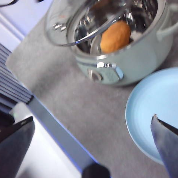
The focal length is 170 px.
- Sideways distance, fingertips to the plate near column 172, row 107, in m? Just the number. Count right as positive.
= 0.168
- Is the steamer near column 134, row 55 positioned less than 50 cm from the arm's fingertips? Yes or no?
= yes
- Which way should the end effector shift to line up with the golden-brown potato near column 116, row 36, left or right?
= right
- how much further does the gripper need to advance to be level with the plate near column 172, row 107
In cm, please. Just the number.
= 20.2
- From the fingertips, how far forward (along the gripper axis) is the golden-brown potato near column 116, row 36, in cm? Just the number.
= 29.4
